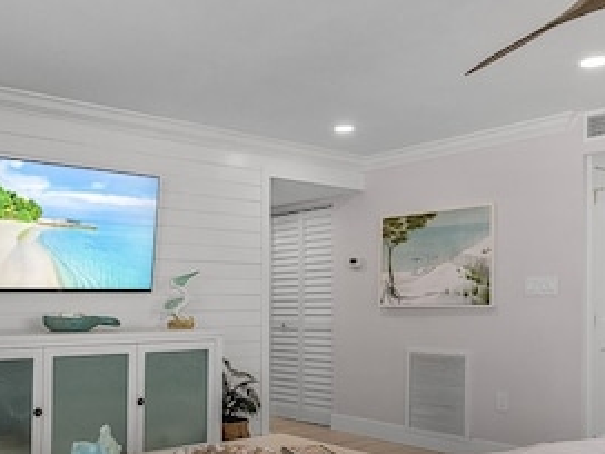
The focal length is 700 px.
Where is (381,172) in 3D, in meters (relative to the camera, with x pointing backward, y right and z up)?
(-5.84, 0.61, 0.41)

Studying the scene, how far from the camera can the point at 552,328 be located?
187 inches

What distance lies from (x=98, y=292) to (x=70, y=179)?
0.70 metres

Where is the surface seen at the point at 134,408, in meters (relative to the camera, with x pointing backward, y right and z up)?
(-3.91, -0.97, -1.05)

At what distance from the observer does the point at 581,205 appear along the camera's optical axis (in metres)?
4.66

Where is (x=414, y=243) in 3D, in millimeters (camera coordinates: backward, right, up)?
(-5513, 833, -147)

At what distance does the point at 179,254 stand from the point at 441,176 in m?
2.05

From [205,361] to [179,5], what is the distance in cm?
224

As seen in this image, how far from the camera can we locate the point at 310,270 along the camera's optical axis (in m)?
6.43

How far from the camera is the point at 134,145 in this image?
4.52 m

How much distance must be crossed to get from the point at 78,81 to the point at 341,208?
290cm

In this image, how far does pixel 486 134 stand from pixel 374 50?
1892 millimetres

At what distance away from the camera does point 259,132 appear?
5001mm

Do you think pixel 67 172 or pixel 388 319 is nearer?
pixel 67 172

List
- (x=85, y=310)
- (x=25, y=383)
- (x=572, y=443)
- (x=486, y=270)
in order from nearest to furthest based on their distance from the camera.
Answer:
(x=572, y=443) < (x=25, y=383) < (x=85, y=310) < (x=486, y=270)

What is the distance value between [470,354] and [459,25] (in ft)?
8.82

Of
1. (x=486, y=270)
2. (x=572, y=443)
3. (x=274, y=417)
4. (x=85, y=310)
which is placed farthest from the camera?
(x=274, y=417)

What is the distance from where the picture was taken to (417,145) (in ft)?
18.0

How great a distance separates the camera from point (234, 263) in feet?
16.5

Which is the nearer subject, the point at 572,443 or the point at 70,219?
the point at 572,443

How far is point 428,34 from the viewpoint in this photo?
3.25 meters

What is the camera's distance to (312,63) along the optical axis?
11.8ft

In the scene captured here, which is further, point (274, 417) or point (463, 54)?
point (274, 417)
